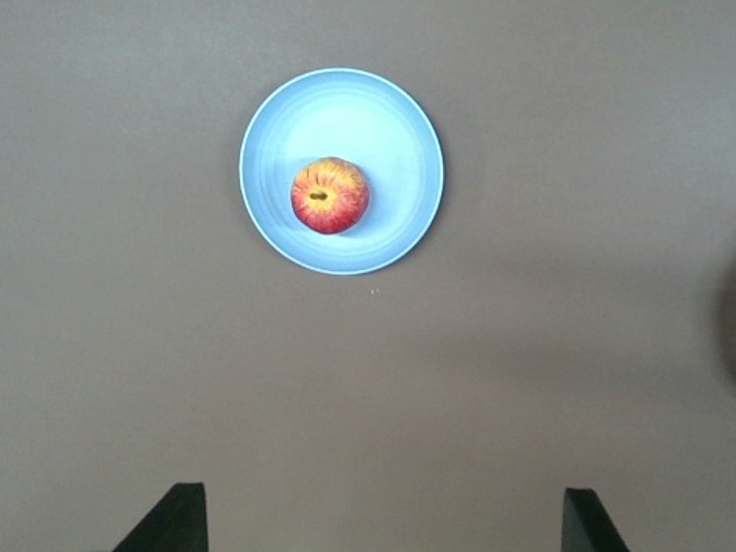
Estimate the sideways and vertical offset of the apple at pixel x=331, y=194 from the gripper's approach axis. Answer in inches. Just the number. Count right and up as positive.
(-3.0, 4.7)
